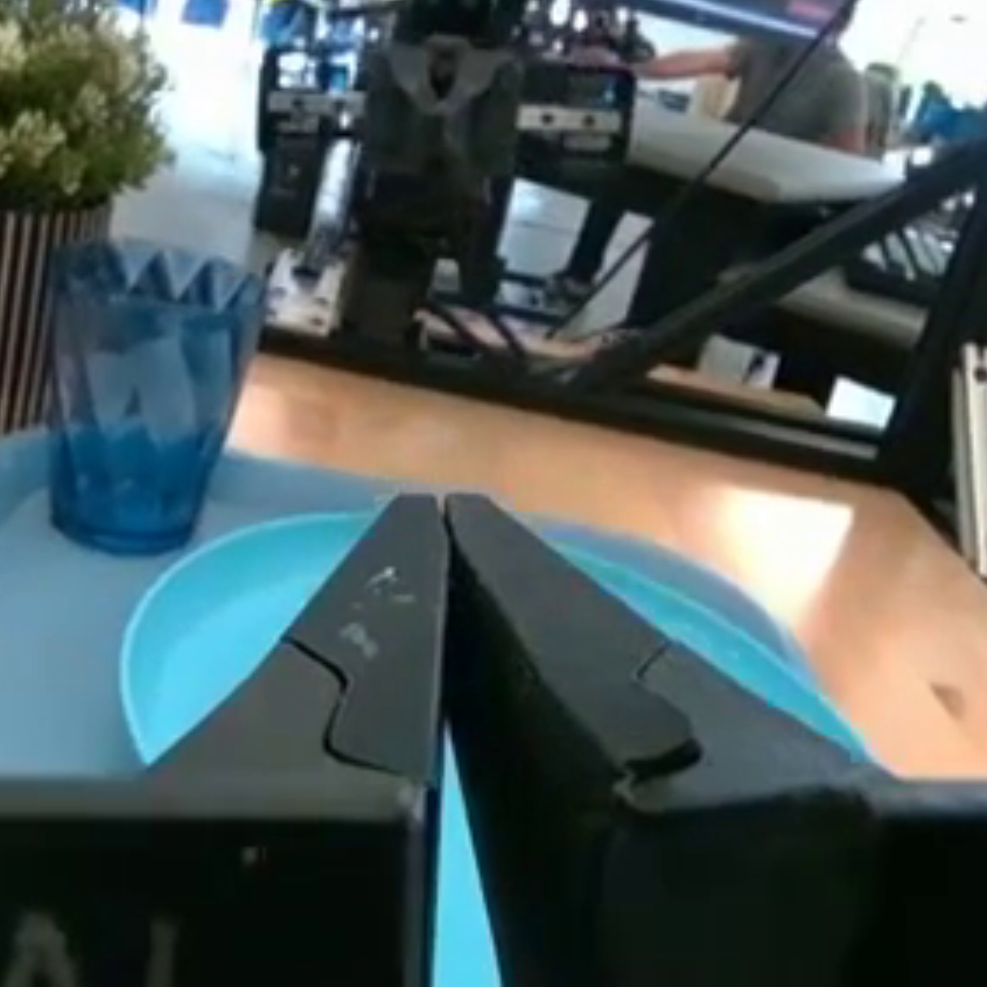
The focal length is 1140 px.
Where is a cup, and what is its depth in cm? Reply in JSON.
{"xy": [145, 393], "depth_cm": 44.6}
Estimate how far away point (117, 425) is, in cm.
45.2
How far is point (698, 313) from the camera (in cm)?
75.2
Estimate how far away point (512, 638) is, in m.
0.076
